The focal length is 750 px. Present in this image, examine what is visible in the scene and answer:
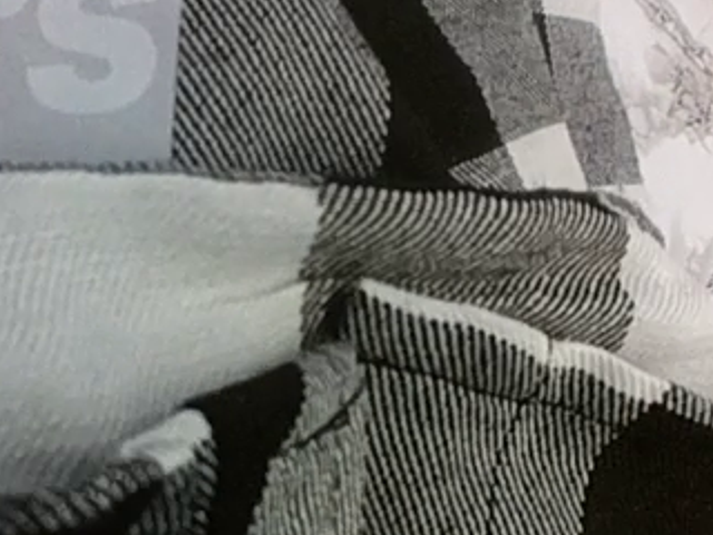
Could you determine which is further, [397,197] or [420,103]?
[420,103]

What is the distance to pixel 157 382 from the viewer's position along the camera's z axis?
2.73 inches

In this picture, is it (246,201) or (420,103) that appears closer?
(246,201)

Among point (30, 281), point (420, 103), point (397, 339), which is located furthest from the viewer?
point (420, 103)

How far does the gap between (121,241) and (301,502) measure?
0.03 m

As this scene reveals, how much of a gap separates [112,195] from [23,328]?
0.01 meters

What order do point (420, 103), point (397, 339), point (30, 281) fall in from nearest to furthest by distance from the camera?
1. point (30, 281)
2. point (397, 339)
3. point (420, 103)

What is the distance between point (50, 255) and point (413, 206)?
39 millimetres

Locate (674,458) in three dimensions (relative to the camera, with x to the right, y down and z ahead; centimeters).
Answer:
(4.0, 2.3, 8.7)

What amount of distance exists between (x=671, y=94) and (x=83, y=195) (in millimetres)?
198

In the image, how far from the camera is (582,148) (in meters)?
0.14

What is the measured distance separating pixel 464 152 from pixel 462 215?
31 millimetres

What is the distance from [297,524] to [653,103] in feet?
0.57

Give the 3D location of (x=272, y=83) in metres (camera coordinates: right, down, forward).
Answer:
(-0.010, -0.022, 0.088)

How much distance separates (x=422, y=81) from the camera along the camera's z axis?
0.11m

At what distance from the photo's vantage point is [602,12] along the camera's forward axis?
0.19m

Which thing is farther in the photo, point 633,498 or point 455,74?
point 455,74

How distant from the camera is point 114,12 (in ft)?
0.25

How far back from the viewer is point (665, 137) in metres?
0.21

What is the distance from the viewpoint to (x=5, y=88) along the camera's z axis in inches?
2.70

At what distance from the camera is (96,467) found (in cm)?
6.5

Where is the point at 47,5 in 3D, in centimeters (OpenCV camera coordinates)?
(-3.1, -2.8, 7.1)

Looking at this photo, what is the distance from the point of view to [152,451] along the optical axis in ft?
0.21
